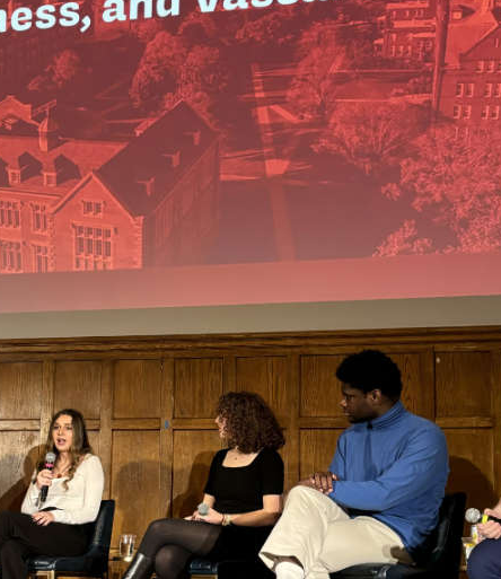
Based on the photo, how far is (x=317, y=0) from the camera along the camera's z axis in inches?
231

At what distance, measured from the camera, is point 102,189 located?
19.9ft

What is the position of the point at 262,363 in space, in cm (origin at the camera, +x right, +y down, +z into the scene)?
(5, 34, 572)

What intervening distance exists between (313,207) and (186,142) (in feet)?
2.31

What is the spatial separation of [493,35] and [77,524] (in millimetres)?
2794

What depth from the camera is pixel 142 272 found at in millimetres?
5938

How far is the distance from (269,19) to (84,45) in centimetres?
95

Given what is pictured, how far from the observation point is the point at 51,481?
17.5 ft

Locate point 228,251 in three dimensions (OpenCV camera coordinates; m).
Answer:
(-0.10, -0.18, 5.83)

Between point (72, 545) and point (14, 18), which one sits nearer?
point (72, 545)

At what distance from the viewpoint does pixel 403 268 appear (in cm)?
560

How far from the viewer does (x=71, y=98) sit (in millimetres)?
6156

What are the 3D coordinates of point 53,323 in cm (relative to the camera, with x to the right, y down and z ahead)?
(-94, 16, 603)

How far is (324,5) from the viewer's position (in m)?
5.87

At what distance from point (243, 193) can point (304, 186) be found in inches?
11.3

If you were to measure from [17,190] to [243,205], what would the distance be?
1172mm

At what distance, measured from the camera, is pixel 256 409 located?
5051mm

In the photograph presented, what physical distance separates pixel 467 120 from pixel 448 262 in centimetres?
64

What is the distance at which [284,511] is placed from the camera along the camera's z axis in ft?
13.1
